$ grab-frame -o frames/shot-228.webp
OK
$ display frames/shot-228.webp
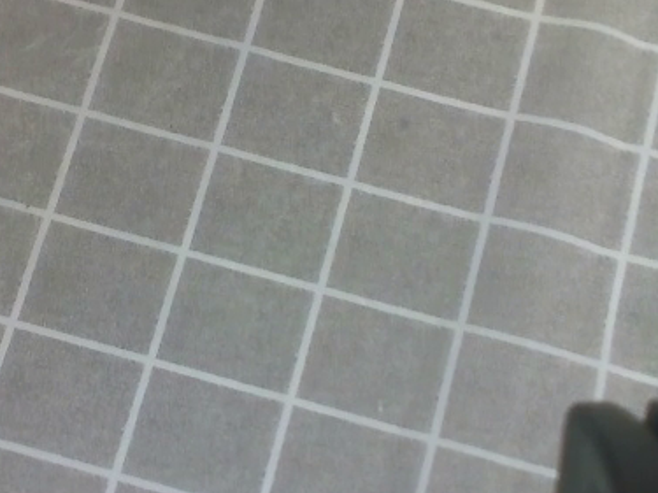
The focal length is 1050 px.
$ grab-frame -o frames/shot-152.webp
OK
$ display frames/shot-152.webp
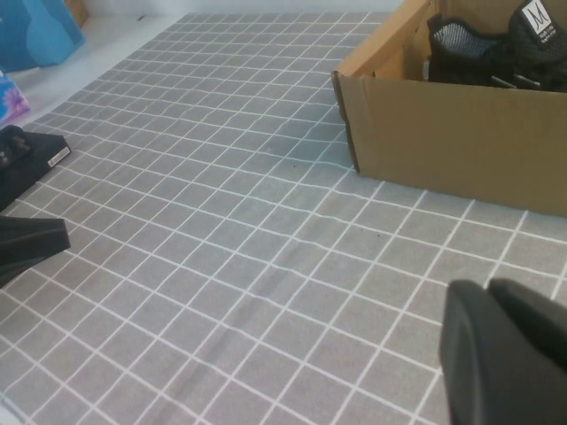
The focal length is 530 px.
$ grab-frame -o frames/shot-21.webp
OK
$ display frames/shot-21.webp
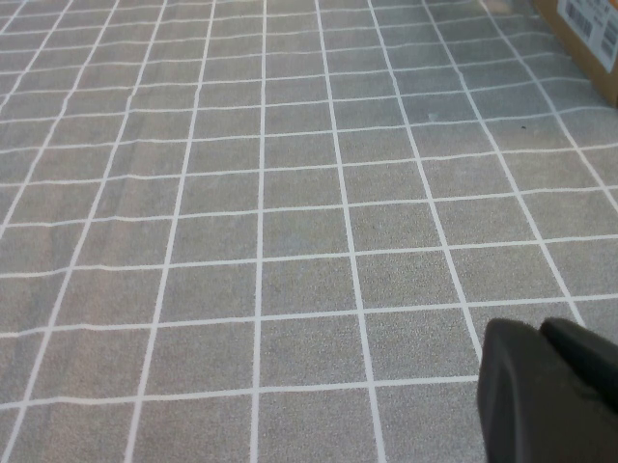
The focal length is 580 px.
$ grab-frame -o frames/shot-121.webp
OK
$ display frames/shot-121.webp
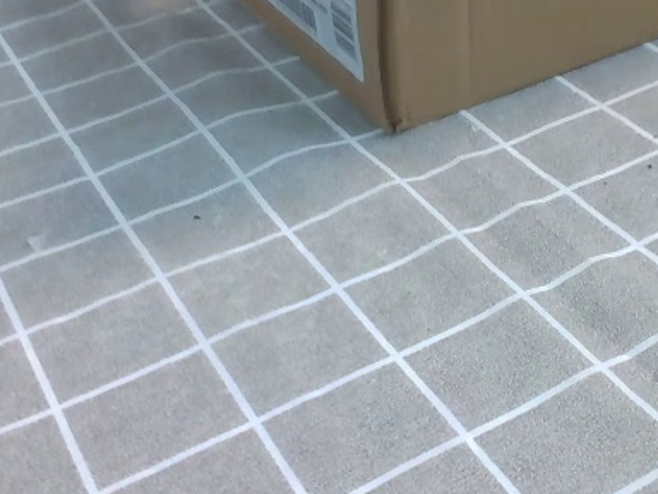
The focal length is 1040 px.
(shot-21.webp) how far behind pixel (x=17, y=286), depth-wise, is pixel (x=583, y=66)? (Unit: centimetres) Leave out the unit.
12.2

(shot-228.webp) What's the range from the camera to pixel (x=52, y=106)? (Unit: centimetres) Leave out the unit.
36.5

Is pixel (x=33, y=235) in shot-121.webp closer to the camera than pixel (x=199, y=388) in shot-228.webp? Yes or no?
no

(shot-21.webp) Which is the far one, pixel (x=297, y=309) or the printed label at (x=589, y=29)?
printed label at (x=589, y=29)

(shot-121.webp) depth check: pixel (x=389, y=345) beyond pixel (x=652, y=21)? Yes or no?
no

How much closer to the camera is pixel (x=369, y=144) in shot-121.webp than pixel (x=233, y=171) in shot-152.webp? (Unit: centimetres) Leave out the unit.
25.5

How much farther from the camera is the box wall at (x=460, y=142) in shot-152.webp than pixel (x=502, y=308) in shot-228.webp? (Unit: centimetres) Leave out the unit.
11.1

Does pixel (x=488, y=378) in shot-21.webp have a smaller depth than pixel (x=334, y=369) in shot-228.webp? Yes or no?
yes

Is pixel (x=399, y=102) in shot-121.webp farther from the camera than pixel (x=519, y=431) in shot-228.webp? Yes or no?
yes

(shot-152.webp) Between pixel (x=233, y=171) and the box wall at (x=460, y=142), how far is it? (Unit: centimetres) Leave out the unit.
29.7

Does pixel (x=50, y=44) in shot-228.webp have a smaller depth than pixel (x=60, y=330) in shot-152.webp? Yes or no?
yes

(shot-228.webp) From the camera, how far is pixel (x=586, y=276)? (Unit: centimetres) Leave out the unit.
36.7

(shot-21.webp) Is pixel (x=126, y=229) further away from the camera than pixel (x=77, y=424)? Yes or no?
yes

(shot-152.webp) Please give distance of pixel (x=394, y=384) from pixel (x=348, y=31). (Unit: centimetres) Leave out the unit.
65.8

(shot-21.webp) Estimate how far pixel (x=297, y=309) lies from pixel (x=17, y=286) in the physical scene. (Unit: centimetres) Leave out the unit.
14.5

